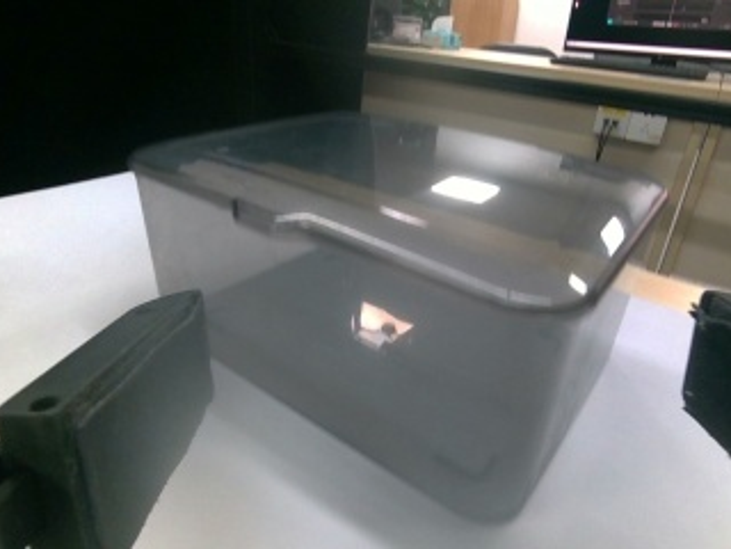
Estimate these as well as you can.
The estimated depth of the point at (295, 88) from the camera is 1443 mm.
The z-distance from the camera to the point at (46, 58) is 1116 mm.
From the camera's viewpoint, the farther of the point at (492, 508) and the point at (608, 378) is the point at (608, 378).
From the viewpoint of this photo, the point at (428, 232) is 170 mm away.
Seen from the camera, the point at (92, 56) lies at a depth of 1193 mm.
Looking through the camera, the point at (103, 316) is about 305 mm away.
